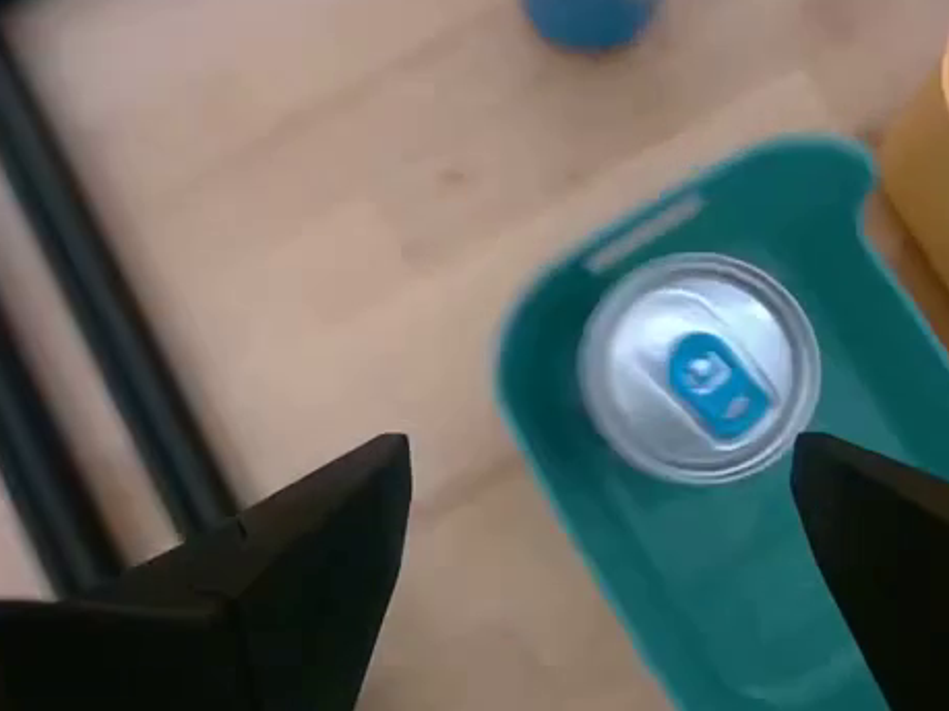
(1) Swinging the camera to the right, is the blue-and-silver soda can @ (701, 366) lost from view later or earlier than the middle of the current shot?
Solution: Later
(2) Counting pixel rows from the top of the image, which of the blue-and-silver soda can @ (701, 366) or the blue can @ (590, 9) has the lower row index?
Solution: The blue can
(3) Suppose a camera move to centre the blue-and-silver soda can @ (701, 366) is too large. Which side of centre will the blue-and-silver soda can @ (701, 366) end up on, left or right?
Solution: Left
